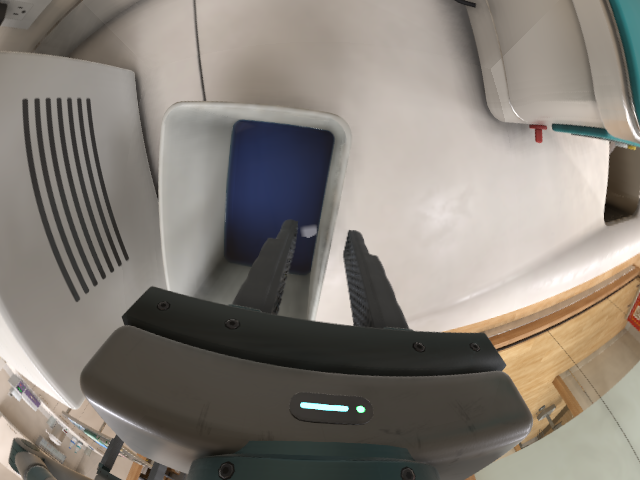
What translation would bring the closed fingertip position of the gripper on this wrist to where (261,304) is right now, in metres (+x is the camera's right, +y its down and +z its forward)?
(-0.024, 0.027, -0.112)

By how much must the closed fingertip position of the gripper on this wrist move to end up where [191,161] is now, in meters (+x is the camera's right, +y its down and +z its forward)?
(-0.106, -0.063, -0.026)

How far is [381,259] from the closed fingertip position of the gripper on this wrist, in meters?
0.162

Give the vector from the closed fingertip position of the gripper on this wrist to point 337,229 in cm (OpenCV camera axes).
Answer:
(2.2, -1.2, 11.9)

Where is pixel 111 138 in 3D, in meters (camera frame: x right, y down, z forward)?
(-0.242, -0.118, 0.205)

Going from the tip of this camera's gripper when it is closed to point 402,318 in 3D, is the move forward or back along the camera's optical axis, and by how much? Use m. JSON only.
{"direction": "back", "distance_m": 0.105}

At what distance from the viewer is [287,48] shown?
0.240 m

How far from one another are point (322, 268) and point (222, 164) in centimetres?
17.1

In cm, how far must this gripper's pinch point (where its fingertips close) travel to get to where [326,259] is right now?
4.5

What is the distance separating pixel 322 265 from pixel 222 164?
6.69 inches

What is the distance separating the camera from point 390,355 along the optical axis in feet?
0.221

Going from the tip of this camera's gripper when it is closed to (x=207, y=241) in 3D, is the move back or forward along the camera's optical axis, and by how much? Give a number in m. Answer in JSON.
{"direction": "forward", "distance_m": 0.043}

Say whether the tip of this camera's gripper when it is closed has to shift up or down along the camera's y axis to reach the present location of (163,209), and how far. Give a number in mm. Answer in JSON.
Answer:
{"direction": "up", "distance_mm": 20}

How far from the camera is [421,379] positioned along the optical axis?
59mm

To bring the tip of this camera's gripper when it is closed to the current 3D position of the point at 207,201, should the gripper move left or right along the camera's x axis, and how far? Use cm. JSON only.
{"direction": "left", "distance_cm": 11.4}

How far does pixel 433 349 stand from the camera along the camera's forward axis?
7.1cm

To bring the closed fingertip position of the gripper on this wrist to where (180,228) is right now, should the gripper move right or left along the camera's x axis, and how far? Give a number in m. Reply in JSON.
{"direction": "left", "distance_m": 0.116}

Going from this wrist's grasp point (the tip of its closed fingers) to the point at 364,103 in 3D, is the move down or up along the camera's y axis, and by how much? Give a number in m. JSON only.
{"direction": "up", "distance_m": 0.161}

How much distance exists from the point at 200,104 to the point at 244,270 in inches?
8.70

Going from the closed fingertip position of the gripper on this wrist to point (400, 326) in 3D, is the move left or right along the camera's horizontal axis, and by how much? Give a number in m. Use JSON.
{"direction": "right", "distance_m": 0.032}
